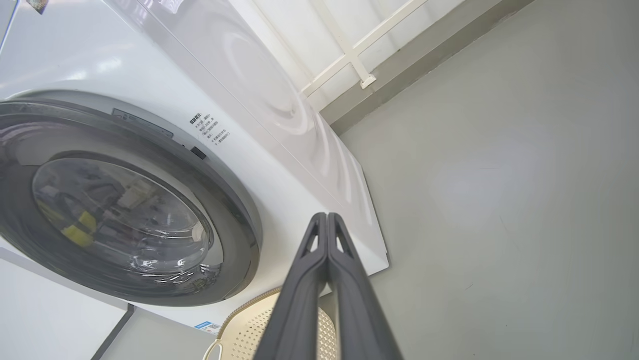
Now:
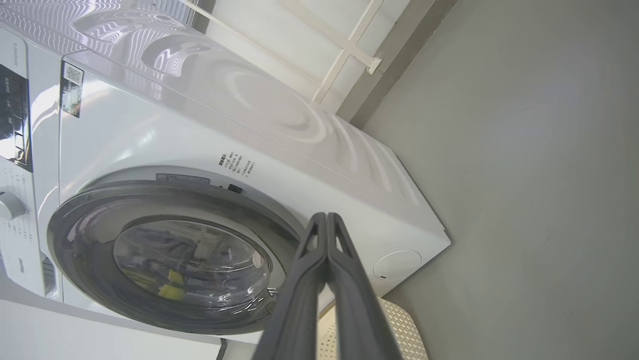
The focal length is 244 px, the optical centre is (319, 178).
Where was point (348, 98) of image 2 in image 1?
[334, 102]
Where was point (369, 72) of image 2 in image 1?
[362, 86]
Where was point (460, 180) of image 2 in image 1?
[413, 212]
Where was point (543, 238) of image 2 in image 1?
[469, 283]
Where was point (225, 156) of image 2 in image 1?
[200, 116]
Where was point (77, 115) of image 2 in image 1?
[40, 10]
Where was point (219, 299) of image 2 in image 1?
[144, 263]
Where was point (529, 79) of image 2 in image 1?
[497, 142]
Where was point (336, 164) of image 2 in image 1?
[308, 161]
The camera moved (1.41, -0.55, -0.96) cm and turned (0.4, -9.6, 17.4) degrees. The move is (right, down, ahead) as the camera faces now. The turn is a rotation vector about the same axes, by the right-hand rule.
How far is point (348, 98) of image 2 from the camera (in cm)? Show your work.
Match in image 1: (334, 102)
Lens distortion: small
With the camera's turn undone = (334, 102) rotated by (-0.4, 9.6, -17.4) degrees = (351, 95)
Parallax in x = 351 − 348 = 3 px, too small to triangulate
Estimated depth ≈ 112.3 cm
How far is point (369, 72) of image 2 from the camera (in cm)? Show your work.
Match in image 1: (362, 86)
Lens distortion: small
With the camera's turn undone = (362, 86) rotated by (-0.4, 9.6, -17.4) degrees = (374, 70)
Parallax in x = 374 − 369 = 5 px, too small to triangulate
Estimated depth ≈ 102.8 cm
